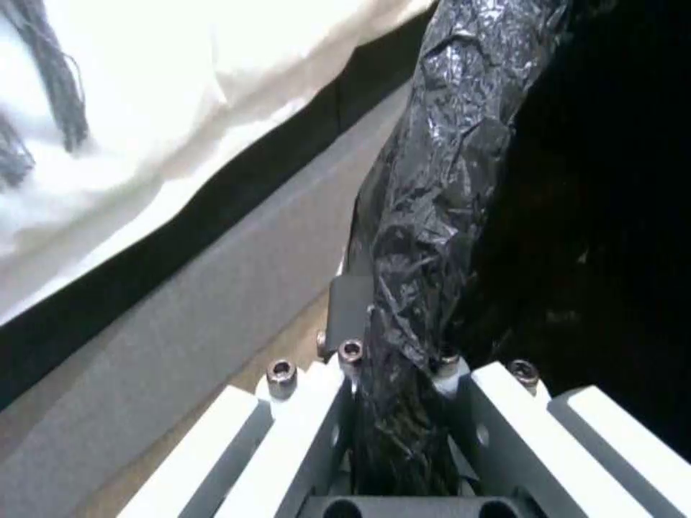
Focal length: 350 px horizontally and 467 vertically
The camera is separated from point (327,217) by 22.5 inches.
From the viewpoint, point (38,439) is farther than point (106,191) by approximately 4.1 inches.
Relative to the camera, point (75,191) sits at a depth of 9.0 inches.
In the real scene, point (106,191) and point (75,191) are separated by 0.8 inches, point to point.
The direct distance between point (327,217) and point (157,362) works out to 11.2 inches.
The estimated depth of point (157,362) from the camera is 16.4 inches.
